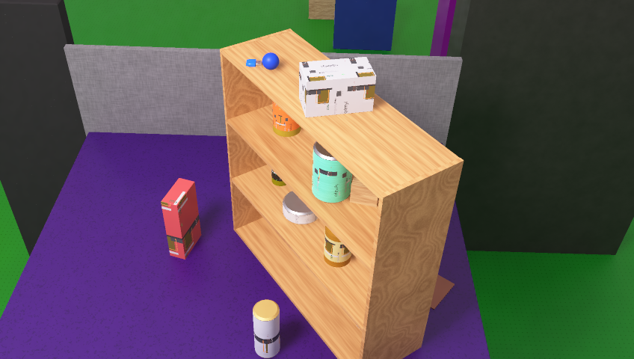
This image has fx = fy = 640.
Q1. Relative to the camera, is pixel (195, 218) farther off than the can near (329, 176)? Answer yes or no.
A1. yes

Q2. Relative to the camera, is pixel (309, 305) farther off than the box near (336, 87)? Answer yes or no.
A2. yes

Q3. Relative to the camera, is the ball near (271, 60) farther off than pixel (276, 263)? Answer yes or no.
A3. no

